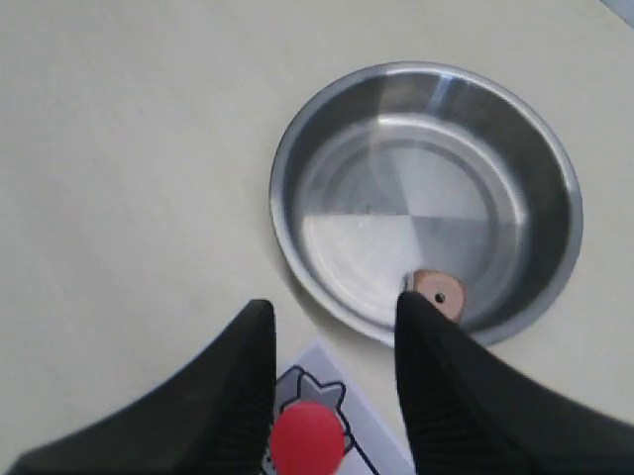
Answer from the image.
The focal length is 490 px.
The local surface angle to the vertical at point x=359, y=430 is 89 deg.
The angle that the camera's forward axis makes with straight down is 19 deg.
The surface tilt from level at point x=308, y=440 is 2 deg.
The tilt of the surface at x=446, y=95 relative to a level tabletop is 68 deg.
